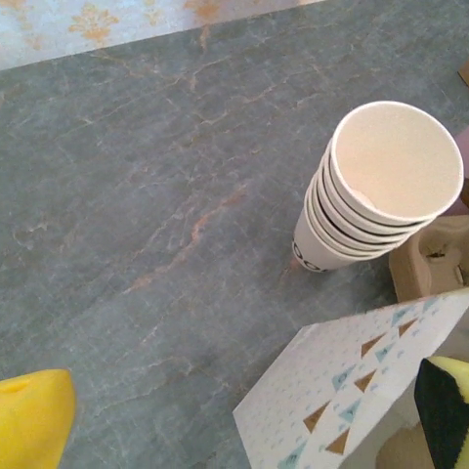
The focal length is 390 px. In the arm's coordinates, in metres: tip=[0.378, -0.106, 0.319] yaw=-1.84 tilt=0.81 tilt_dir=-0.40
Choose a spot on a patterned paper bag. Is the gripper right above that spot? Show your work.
Patterned paper bag: pixel (351, 392)
Going straight down, the gripper lands at: (205, 374)
Error right in the image ≈ 0.056 m
Error up in the image ≈ -0.007 m
Image right, in the arm's axes = (cos(yaw), sin(yaw)) = (cos(-1.84), sin(-1.84)) = (-0.266, -0.964)
Image up, in the arm's axes = (-sin(yaw), cos(yaw)) = (0.964, -0.266)
Move = error right * image right + error up * image up = 0.056 * (-0.266, -0.964) + (-0.007) * (0.964, -0.266) = (-0.022, -0.052) m
Goal = tip + move = (0.378, -0.106) + (-0.022, -0.052) = (0.356, -0.158) m
Length of the move = sqrt((-0.022)^2 + (-0.052)^2) = 0.056 m
Lined up (within 0.02 m)? 0.056 >= 0.02, so no
